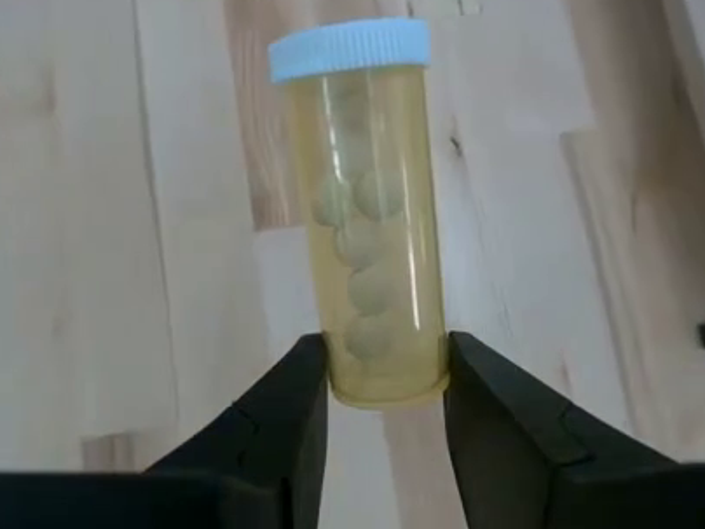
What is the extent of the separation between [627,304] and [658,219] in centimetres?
4.6

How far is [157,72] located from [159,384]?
151 mm

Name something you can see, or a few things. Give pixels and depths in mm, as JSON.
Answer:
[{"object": "yellow medicine bottle", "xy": [369, 208], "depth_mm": 97}]

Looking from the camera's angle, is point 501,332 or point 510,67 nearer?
point 501,332

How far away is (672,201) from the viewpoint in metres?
0.282

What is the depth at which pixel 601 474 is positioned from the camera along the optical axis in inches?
2.31

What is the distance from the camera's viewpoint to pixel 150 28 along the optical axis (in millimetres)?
278

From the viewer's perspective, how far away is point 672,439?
26.0cm

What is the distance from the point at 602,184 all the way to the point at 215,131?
190mm

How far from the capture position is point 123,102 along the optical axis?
0.270 metres

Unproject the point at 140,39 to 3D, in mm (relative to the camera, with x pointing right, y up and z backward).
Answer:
(-106, 112, -276)

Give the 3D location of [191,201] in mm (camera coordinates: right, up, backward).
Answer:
(-76, 30, -263)

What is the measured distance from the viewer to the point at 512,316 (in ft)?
0.868

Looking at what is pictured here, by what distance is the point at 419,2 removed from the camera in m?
0.292

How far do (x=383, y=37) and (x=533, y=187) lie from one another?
0.203 metres

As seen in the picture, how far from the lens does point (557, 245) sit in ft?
0.896

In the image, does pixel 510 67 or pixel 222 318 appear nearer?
pixel 222 318
